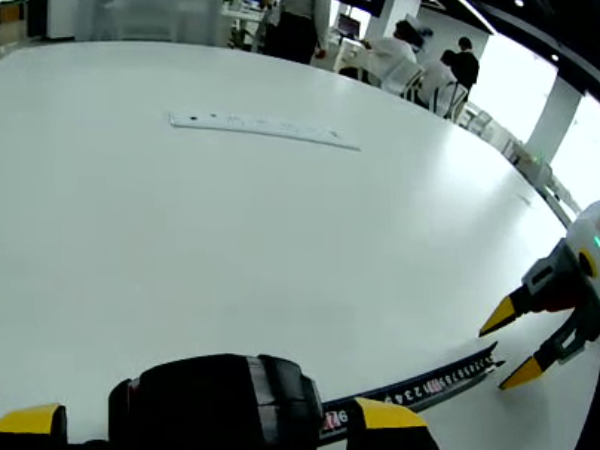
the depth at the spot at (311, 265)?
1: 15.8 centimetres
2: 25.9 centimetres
2
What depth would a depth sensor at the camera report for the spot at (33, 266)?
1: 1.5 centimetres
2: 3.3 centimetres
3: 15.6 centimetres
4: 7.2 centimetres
3
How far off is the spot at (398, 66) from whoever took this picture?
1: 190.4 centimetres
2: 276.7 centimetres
2
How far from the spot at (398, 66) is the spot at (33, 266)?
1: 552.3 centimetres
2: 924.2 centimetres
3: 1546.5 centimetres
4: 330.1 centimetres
4
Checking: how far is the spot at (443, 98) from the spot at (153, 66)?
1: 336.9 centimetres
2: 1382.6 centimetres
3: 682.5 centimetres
1
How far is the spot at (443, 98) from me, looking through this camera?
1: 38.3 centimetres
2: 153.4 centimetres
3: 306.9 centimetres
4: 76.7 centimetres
3
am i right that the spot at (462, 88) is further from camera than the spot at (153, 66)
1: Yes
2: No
1
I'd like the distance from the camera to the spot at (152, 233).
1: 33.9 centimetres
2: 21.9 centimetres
2
